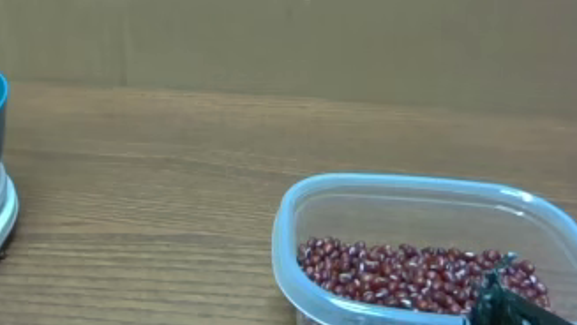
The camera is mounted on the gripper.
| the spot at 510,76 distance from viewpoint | 0.616 meters |
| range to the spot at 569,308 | 0.320 meters |
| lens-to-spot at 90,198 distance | 0.436 meters |
